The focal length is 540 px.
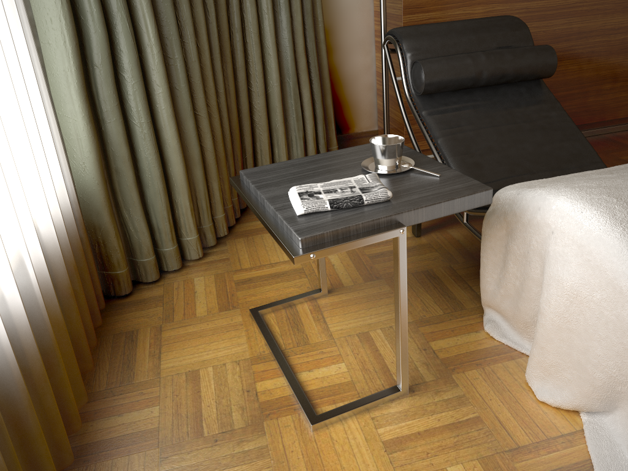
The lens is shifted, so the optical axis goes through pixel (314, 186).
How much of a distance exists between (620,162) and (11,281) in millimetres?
2790

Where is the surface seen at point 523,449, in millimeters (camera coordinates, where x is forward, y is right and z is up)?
(1240, 480, -602)

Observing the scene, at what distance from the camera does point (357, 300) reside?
183cm

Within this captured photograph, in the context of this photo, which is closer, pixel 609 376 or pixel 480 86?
pixel 609 376

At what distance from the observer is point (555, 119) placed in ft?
6.71

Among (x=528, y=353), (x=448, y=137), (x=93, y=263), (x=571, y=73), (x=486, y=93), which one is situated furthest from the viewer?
(x=571, y=73)

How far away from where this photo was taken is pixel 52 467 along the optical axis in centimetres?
113

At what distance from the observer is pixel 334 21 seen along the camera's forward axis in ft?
9.94

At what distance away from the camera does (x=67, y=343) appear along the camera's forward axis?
1.36 meters

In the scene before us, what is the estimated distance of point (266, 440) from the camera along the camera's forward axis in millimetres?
1321

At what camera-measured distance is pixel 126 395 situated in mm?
1504

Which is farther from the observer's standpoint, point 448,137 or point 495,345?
point 448,137

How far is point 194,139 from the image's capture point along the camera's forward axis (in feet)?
6.81

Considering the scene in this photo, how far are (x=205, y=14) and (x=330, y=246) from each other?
1338 mm

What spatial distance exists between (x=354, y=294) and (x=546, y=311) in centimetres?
70

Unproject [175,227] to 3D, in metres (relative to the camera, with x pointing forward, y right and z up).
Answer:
(2.11, -0.54, -0.16)

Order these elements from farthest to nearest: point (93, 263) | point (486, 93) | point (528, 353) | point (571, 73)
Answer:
point (571, 73) > point (486, 93) > point (93, 263) > point (528, 353)

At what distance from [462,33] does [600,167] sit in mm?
732

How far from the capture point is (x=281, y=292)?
192 centimetres

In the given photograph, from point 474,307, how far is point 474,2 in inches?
65.4

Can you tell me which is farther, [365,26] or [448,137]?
[365,26]

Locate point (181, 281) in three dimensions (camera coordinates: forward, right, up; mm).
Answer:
(2037, -497, -357)

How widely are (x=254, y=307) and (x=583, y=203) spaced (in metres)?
1.08
